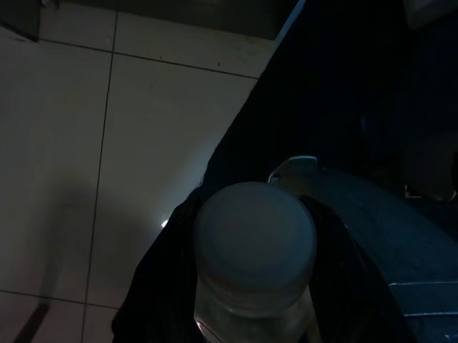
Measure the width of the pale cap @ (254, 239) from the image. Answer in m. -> 0.034 meters
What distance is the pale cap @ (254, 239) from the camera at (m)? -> 0.081 meters
